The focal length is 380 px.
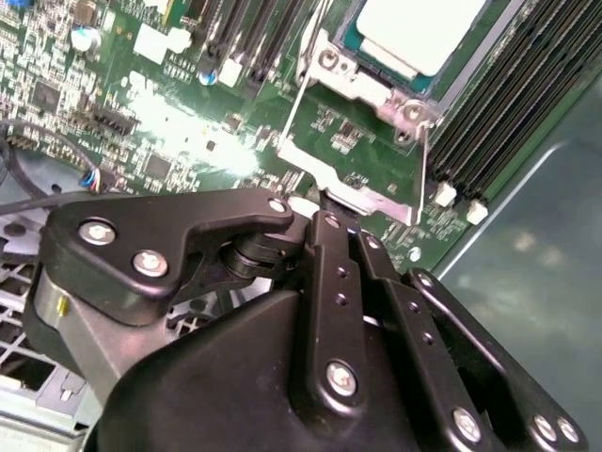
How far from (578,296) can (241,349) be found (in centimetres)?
13.6

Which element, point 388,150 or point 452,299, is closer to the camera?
point 452,299

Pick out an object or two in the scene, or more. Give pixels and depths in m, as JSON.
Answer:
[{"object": "open cpu cover", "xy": [372, 191], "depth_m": 0.197}]

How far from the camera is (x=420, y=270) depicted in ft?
0.41

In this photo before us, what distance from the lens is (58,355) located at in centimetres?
7.9

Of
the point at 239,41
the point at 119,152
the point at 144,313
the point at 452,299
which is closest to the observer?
the point at 144,313

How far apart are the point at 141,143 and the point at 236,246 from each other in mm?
107

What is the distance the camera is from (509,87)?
0.17 m

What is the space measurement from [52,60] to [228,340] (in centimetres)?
16.9

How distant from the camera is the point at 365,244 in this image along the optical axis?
4.86 inches

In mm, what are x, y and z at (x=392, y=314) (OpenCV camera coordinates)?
(23, 22, 91)

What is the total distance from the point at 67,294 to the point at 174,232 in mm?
23

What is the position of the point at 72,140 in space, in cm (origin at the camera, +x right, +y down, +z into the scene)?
(-11.2, -4.1, 18.4)

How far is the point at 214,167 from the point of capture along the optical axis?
0.625 ft

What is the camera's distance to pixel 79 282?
6.7cm

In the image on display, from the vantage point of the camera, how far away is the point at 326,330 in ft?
0.23

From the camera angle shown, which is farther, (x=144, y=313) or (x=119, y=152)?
(x=119, y=152)

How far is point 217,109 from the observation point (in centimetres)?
17.8
